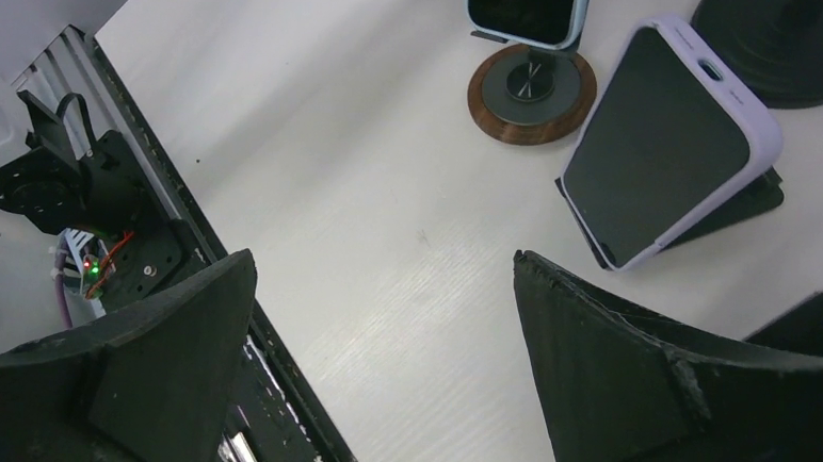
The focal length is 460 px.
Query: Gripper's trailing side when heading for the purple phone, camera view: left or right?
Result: left
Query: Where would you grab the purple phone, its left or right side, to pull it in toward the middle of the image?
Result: left
